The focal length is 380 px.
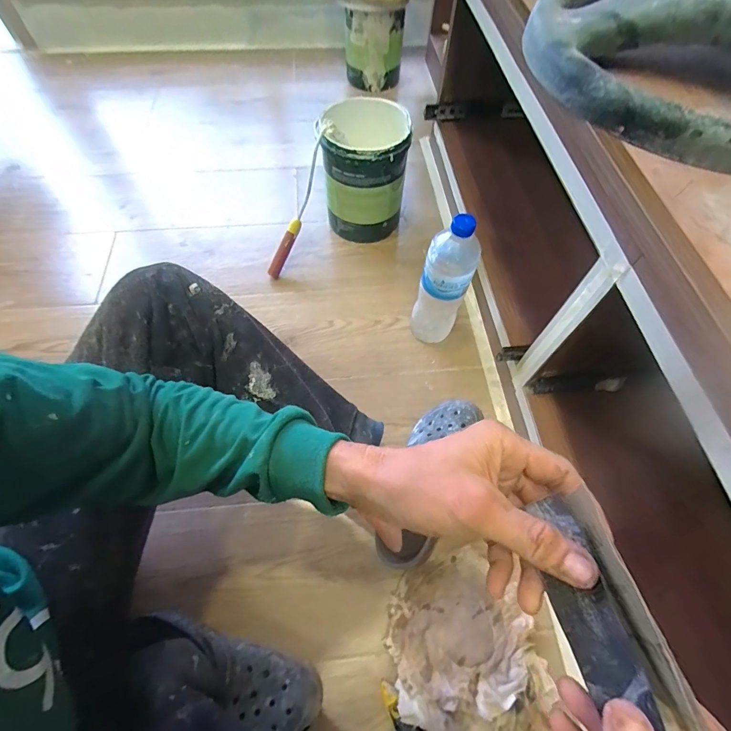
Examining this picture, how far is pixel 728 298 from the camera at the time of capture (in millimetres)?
275

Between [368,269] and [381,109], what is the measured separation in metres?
0.291

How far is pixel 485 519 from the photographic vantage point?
0.646 feet

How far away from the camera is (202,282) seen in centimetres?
47.2

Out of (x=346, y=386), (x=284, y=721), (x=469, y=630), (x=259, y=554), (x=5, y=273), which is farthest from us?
(x=5, y=273)

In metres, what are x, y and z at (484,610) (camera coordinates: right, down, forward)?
(0.157, 0.324, 0.501)

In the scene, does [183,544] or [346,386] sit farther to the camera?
[346,386]

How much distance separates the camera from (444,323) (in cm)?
67.3

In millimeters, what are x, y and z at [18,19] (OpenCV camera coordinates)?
(-879, -877, 962)

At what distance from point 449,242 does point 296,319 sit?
1.082ft

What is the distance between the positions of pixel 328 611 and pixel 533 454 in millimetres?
432

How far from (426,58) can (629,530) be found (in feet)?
4.716

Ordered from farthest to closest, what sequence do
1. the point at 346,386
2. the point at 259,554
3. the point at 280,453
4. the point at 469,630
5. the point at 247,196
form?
1. the point at 247,196
2. the point at 346,386
3. the point at 259,554
4. the point at 469,630
5. the point at 280,453

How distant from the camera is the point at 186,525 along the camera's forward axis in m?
0.567

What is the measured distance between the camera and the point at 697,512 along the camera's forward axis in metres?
0.491

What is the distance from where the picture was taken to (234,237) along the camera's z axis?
0.833 metres

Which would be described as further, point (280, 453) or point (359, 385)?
point (359, 385)

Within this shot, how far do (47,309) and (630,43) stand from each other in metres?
1.003

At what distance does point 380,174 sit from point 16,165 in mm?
883

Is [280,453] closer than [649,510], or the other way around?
[280,453]

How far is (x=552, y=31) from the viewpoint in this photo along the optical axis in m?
0.408

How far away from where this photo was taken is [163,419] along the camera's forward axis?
0.304 m

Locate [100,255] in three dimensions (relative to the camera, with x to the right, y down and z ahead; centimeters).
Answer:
(-56.1, -23.4, 80.2)
